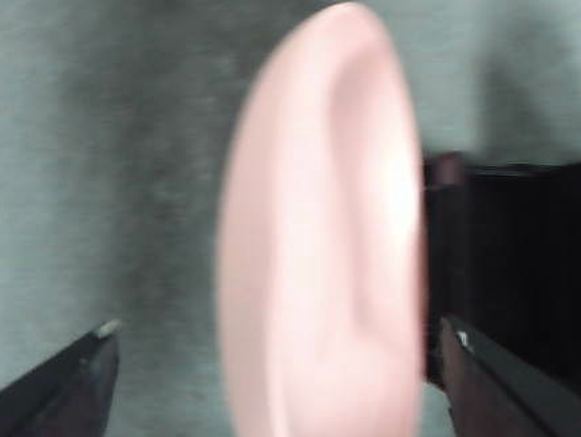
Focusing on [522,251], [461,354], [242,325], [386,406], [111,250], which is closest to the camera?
[461,354]

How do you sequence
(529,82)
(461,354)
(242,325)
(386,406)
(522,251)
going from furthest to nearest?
(529,82) > (522,251) > (386,406) > (242,325) > (461,354)

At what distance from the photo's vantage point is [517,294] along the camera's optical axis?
338mm

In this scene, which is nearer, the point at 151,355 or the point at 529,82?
the point at 151,355

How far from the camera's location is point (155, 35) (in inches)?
12.39

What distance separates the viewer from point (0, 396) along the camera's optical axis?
0.09 metres

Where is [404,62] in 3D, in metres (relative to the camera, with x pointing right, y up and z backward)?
(0.066, 0.090, -0.348)

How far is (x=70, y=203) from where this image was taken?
29.9cm

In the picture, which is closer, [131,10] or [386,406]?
[386,406]

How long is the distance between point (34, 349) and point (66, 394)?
8.40 inches

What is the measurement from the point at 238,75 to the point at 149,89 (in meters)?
0.05

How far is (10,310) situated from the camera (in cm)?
29.0

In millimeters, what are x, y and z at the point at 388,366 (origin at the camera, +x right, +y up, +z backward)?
(43, -65, -271)

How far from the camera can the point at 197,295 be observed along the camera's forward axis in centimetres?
31.2

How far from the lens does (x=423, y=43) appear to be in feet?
1.16

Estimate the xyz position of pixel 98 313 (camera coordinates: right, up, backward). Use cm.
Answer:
(-9.4, -4.6, -30.0)

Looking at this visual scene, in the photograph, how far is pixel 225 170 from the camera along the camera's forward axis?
31.9cm

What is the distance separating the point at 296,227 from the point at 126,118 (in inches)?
4.80

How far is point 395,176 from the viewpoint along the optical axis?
283 millimetres

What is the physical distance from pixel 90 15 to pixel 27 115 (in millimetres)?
61

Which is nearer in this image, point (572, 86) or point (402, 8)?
point (402, 8)

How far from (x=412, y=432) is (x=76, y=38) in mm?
248

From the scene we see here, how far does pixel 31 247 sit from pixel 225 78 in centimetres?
13.0
